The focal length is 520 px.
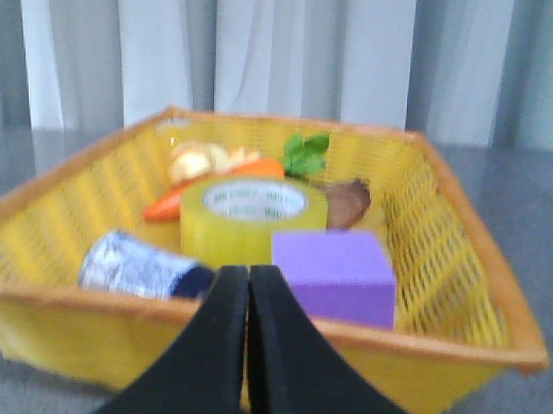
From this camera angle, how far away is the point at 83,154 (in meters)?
0.396

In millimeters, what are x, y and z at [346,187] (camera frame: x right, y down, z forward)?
(64, -18, 481)

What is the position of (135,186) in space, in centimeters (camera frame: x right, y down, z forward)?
(-12.4, -1.8, 45.8)

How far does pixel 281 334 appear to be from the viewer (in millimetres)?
85

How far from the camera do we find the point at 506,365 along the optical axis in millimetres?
214

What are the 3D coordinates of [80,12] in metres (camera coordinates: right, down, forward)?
(-0.275, -0.274, 0.714)

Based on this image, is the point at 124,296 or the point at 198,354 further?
the point at 124,296

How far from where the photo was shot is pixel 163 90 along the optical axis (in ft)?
2.398

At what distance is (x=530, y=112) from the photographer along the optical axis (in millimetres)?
779

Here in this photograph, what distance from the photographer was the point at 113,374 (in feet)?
0.874

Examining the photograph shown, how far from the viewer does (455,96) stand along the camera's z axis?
73.9 centimetres

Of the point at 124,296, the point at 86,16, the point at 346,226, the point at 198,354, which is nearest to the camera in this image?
the point at 198,354

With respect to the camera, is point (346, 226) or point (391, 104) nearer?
point (346, 226)

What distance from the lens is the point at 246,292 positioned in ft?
0.325

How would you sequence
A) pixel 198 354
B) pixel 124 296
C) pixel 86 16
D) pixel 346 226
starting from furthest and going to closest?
pixel 86 16
pixel 346 226
pixel 124 296
pixel 198 354

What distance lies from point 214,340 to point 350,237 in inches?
8.98

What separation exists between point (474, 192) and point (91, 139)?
49.3 cm

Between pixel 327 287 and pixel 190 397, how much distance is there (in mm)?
201

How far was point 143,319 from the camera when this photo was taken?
22.3 centimetres

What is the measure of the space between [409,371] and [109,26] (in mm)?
652

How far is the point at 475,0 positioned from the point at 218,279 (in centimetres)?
69.2

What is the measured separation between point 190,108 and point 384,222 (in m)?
0.368
